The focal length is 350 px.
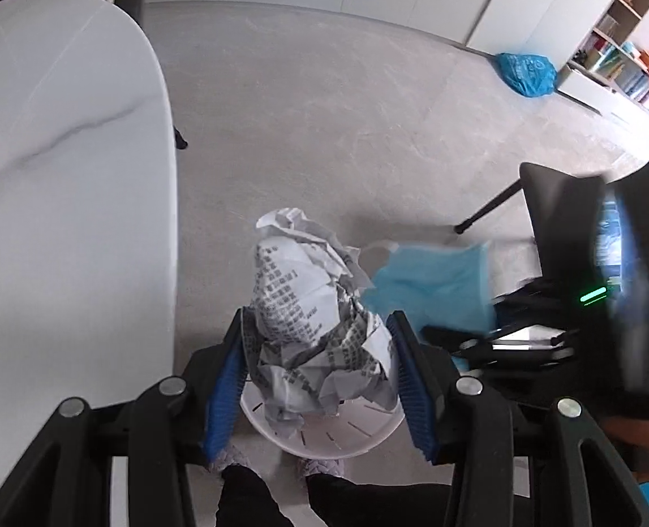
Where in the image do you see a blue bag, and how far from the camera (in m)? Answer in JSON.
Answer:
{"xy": [525, 74], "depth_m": 1.618}

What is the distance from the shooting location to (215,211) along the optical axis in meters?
1.059

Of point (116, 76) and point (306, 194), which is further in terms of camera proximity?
point (306, 194)

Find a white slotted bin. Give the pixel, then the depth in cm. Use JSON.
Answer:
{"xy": [330, 442], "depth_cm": 46.4}

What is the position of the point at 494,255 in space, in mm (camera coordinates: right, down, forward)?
(643, -24, 1209)

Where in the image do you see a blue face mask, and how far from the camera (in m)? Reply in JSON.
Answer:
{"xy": [432, 283], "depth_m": 0.232}

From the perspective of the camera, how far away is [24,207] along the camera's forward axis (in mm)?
221

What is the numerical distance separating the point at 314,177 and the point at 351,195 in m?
0.142

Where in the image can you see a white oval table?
[13,209]

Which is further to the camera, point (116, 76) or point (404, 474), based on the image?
point (404, 474)

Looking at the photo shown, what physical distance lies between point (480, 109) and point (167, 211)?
5.699ft

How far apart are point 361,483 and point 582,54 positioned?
2.804 m

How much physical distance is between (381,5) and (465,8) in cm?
48.7

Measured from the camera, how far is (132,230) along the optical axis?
0.237 metres

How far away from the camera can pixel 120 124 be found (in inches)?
10.52

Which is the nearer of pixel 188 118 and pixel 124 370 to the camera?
pixel 124 370

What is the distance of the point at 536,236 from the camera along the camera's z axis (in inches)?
29.30

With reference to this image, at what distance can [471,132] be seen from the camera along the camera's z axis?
1.436 meters

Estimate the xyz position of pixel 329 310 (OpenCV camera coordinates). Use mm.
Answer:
(1, 12, 90)

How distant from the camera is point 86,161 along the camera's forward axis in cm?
24.8

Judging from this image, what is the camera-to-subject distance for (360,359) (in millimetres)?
89
